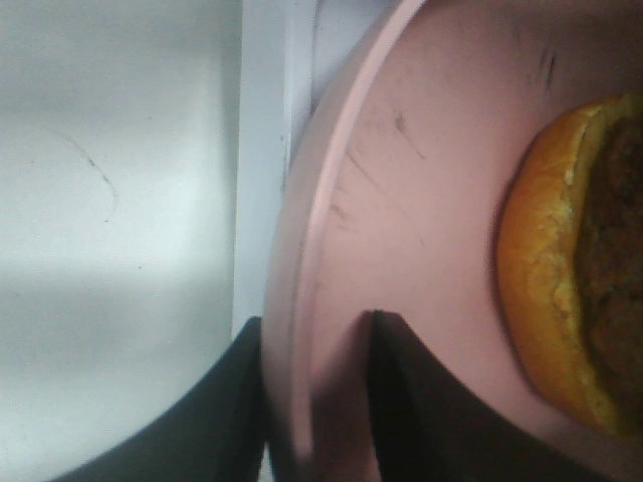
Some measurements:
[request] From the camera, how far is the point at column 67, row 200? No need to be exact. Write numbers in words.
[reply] one hundred forty-three millimetres
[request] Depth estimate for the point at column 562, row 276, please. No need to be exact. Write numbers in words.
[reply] one hundred forty-four millimetres
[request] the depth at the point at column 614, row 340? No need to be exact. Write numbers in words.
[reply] one hundred thirty-nine millimetres
